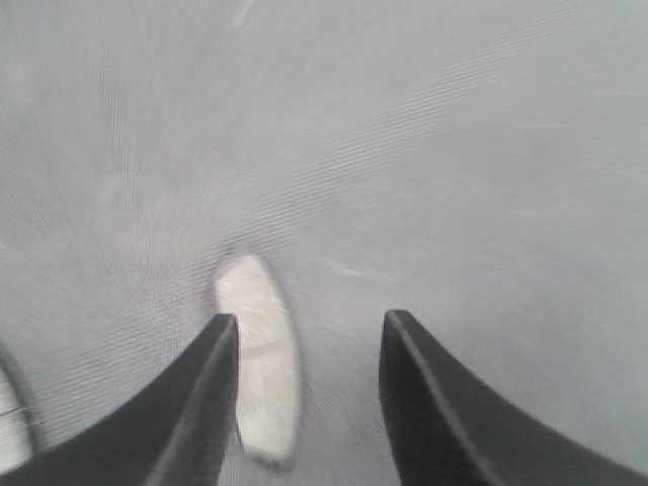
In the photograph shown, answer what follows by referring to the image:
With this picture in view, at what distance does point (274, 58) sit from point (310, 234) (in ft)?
0.378

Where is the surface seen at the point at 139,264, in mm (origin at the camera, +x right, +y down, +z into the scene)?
(-96, 24, 281)

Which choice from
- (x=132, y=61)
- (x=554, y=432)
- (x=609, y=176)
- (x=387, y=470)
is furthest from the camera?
(x=609, y=176)

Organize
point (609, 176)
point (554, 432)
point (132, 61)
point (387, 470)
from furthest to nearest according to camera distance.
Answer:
1. point (609, 176)
2. point (132, 61)
3. point (387, 470)
4. point (554, 432)

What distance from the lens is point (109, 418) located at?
0.257 ft

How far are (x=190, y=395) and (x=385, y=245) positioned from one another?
0.757ft

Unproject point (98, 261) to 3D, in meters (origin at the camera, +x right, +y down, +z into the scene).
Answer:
(-0.117, 0.022, 0.278)

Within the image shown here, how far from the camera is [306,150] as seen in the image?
1.010 ft

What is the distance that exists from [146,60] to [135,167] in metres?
0.068

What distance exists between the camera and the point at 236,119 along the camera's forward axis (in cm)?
30.6

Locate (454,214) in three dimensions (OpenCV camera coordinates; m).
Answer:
(0.090, -0.005, 0.312)

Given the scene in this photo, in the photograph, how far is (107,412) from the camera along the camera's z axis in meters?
0.267

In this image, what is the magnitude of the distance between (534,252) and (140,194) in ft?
0.794

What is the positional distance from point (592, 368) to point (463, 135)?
0.537 feet

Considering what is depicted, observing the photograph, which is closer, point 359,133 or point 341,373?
point 341,373

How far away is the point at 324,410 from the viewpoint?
0.281 m

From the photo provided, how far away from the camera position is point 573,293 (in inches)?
12.32

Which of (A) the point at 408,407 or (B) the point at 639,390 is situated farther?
(B) the point at 639,390

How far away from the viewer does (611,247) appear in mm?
323

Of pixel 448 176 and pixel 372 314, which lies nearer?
pixel 372 314

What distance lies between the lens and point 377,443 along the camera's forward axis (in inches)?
11.06

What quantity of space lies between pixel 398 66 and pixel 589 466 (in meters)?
0.292

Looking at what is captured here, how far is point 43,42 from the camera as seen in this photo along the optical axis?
299mm
